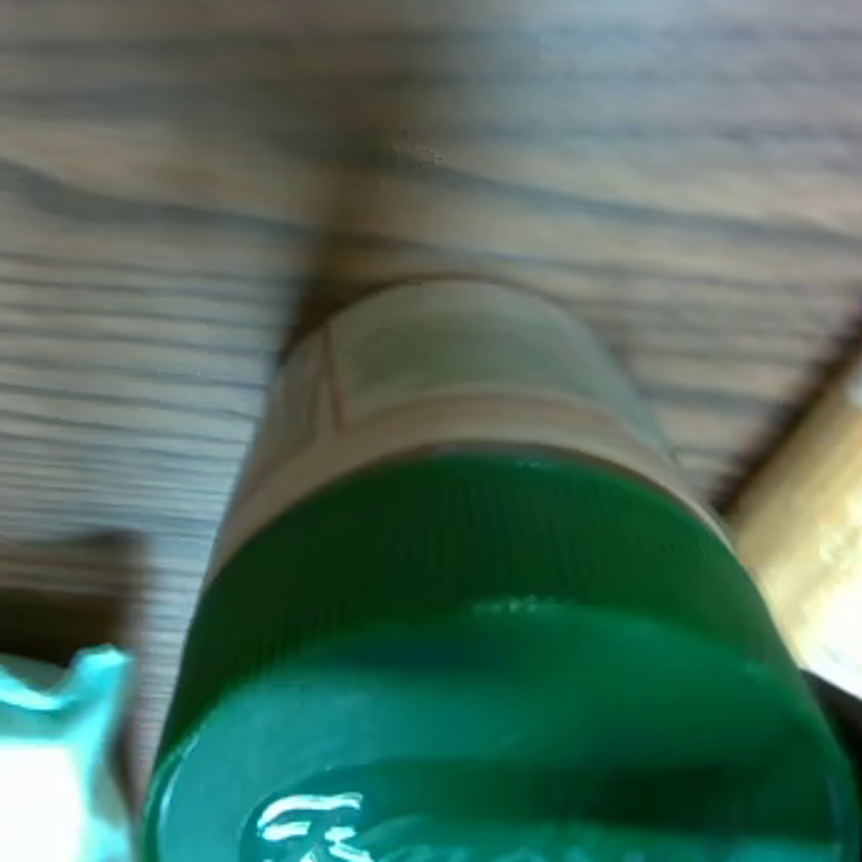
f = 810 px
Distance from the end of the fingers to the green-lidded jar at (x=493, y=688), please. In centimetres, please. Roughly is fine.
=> 3
